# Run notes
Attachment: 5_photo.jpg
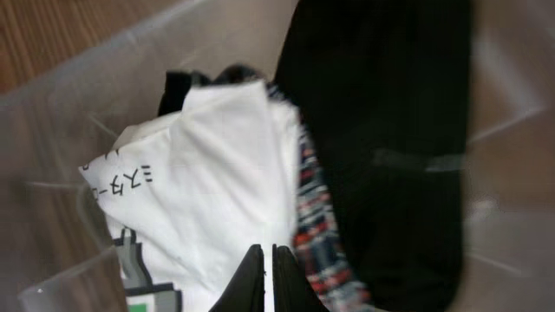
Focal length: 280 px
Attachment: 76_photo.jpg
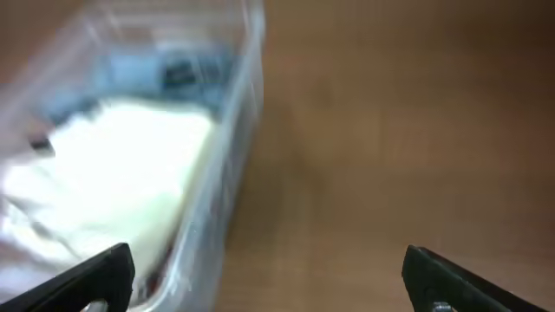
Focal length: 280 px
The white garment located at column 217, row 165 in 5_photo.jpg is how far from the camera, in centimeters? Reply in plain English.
The depth is 17.1cm.
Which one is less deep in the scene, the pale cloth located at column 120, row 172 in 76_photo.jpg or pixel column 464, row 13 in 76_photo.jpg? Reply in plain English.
The pale cloth located at column 120, row 172 in 76_photo.jpg is nearer.
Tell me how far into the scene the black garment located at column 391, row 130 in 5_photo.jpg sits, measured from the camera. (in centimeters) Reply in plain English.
The camera is 22.1cm from the black garment located at column 391, row 130 in 5_photo.jpg.
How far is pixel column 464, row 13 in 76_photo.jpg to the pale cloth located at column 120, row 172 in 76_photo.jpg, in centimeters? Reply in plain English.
Somewhere around 62.0cm.
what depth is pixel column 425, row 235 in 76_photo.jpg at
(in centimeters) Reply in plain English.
30.1cm or so.
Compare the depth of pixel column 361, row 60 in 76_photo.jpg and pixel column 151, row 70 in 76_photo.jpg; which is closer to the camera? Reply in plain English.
Pixel column 151, row 70 in 76_photo.jpg is closest.
